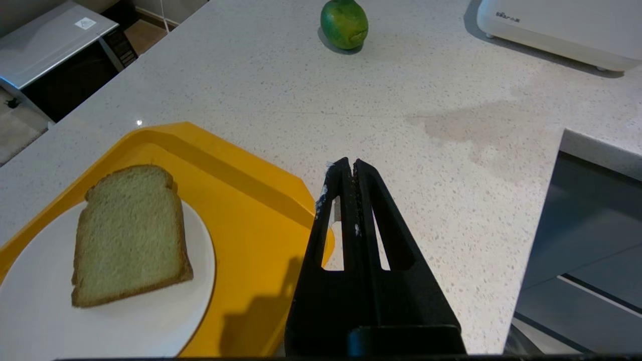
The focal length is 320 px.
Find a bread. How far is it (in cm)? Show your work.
Position in the image: (127, 233)
Endpoints: (75, 242), (183, 224)
Size in pixels = √((183 - 75)² + (242 - 224)²) = 109 px
True size ≈ 11.0 cm
Depth = focal length × true size / size in pixels = 320 × 11.0 / 109 = 32.3 cm
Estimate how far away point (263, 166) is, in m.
0.369
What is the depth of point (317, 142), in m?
0.421
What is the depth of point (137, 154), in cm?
41.2
